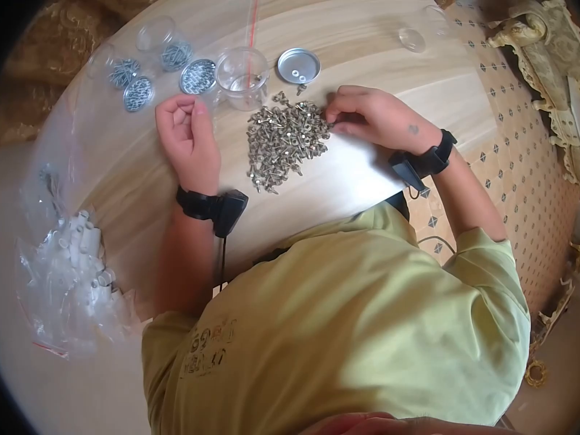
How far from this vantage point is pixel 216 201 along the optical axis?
30.2 centimetres

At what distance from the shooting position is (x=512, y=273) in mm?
179

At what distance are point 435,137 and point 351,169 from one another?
0.465ft

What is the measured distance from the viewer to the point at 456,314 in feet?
0.458

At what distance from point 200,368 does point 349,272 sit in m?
0.183

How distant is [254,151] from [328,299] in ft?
0.764

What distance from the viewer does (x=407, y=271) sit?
18.8cm

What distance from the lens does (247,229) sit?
35.2 cm

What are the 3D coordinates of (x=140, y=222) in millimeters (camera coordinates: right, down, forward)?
(-271, 7, 339)

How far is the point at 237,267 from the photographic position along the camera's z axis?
0.375 m

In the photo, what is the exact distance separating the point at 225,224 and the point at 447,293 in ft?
0.961

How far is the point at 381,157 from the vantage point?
0.334 m

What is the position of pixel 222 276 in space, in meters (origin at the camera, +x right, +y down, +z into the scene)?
(-0.112, 0.095, 0.345)

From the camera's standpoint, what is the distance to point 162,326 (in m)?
0.273

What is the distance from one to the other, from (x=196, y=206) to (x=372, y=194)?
271 mm

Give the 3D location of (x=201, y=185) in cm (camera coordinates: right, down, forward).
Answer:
(-11.6, -4.2, 27.6)

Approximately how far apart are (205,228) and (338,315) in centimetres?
22.3

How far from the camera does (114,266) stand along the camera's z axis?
35.2 cm
